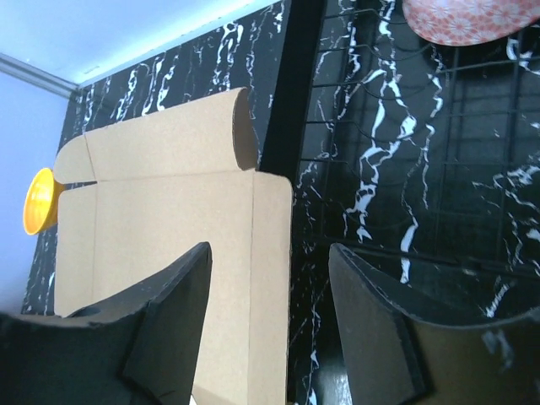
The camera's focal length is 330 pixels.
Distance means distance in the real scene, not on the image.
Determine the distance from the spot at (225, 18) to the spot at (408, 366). Around 494 mm.
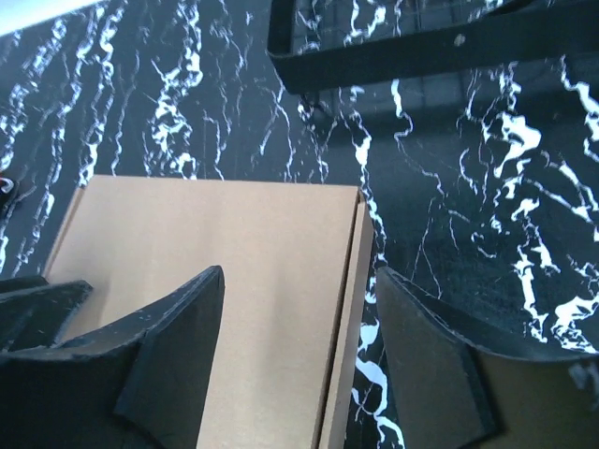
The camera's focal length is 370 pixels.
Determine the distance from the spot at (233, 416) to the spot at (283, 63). Around 268 mm.
